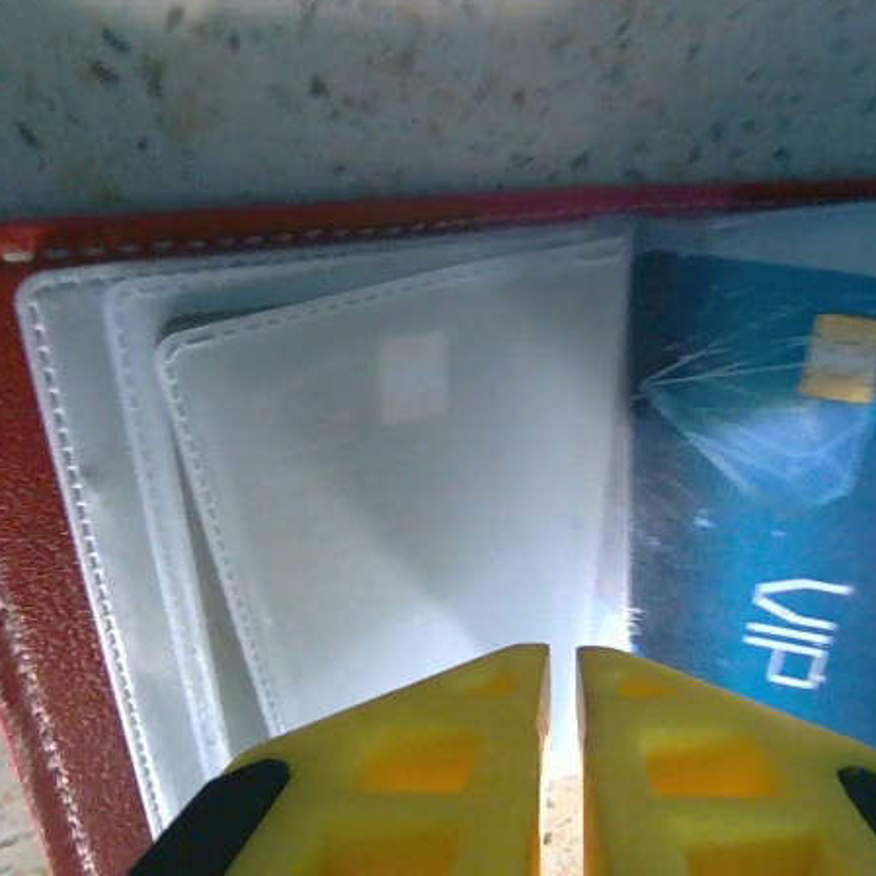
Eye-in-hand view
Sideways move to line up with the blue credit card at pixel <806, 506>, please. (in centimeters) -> right: 3.4 centimeters
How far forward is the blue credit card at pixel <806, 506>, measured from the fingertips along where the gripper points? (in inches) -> 0.8 inches
